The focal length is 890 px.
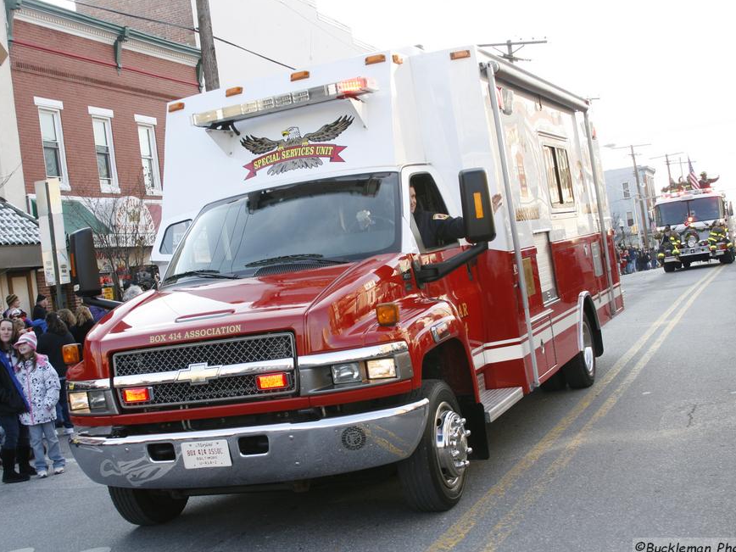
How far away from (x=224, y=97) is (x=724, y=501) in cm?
476

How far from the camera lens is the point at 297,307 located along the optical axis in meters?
5.15

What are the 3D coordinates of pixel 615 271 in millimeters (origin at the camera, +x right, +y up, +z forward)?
(3181, 54, 11462)

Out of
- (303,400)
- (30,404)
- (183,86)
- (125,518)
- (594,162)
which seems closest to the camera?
(303,400)

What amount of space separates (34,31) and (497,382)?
55.9 feet

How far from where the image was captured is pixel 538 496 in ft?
19.1

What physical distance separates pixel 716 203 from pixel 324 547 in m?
33.0

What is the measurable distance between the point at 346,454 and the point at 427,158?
294 cm

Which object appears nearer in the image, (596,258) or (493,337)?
(493,337)

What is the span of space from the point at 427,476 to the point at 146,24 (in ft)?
87.3

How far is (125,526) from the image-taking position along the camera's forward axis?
650cm

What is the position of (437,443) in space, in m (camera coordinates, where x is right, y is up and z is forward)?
(0.43, -1.04, 5.53)

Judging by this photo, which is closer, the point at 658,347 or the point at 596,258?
the point at 596,258

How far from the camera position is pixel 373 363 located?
506 cm

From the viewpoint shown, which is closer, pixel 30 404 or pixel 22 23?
pixel 30 404

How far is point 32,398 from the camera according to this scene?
9.08m

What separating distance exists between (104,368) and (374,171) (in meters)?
2.40

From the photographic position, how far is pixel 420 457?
540 centimetres

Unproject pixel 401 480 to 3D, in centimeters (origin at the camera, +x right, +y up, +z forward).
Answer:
(21, -127, 554)

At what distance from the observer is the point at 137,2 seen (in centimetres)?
2923

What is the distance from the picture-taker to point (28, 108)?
19902 mm

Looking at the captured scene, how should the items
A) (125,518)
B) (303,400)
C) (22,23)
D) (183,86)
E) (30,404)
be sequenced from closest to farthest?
(303,400) → (125,518) → (30,404) → (22,23) → (183,86)

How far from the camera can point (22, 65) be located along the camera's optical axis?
65.2ft
